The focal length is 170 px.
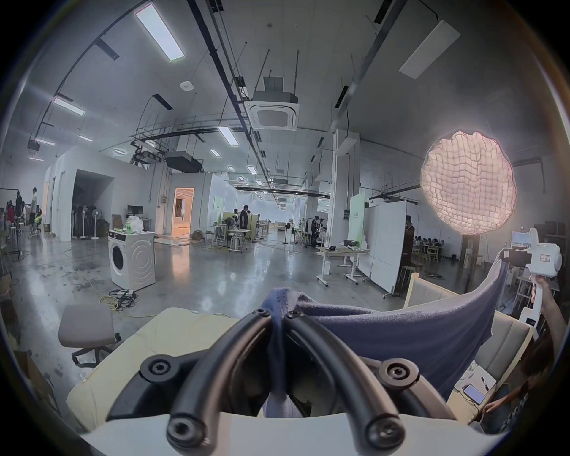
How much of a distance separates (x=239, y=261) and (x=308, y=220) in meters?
3.83

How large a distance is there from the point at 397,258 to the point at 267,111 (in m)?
3.67

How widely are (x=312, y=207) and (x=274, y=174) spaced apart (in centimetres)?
250.1

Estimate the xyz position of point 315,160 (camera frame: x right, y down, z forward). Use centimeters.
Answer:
(143.9, -325.5, 753.3)

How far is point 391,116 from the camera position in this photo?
4129 mm

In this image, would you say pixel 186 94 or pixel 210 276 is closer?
pixel 210 276

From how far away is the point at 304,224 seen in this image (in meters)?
7.32

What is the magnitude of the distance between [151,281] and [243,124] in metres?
4.07

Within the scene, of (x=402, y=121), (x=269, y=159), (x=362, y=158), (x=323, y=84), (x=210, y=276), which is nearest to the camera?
(x=210, y=276)

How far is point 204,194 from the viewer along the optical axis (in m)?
6.54

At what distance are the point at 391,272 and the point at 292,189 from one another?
5.91m

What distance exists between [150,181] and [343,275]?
322.16 inches

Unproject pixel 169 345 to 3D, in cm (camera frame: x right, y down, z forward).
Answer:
(-63.2, 63.5, 62.6)

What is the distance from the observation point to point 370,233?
3.91m

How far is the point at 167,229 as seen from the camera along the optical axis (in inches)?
249.20

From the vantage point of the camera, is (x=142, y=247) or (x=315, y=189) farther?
(x=315, y=189)

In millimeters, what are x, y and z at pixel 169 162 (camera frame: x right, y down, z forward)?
(-4678, -2667, 5441)

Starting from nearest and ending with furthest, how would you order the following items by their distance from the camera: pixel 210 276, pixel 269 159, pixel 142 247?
pixel 142 247, pixel 210 276, pixel 269 159

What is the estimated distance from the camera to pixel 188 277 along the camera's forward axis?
9.364 feet

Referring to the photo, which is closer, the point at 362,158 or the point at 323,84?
the point at 323,84

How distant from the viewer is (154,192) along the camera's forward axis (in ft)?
18.67

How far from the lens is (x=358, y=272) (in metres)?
4.20

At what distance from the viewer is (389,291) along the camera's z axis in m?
2.65
